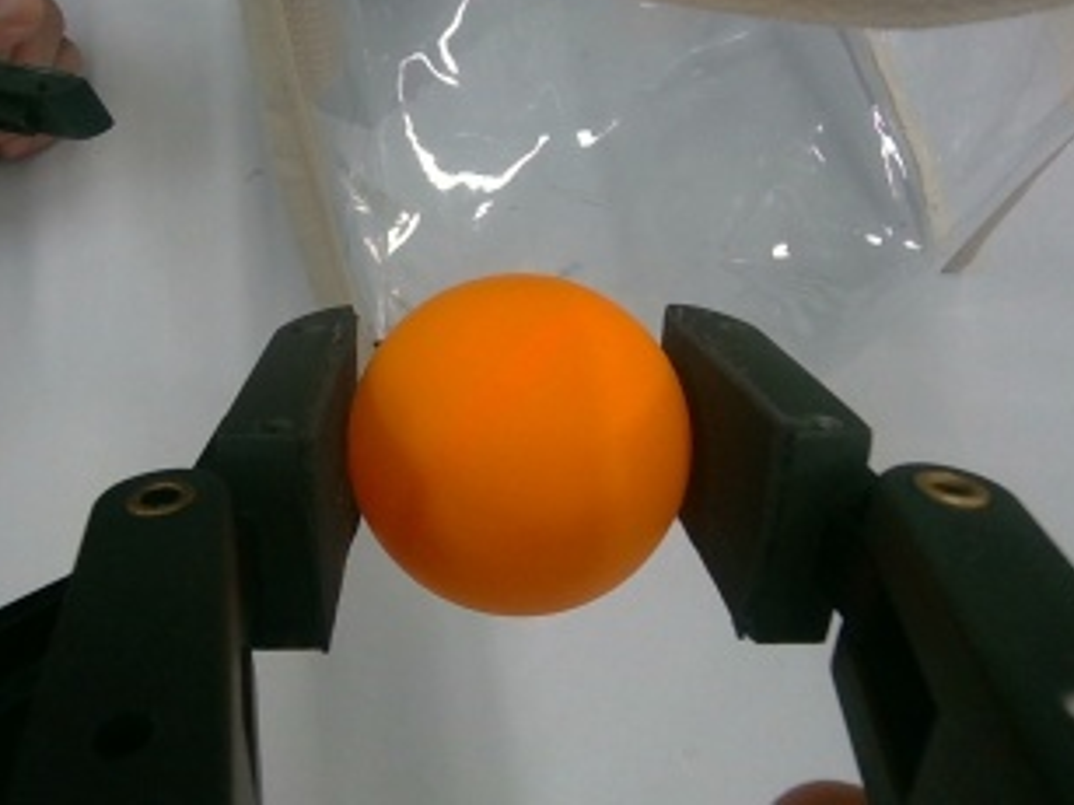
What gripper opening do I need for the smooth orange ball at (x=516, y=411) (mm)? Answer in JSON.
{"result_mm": 41}

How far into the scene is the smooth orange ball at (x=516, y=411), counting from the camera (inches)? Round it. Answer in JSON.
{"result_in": 3}

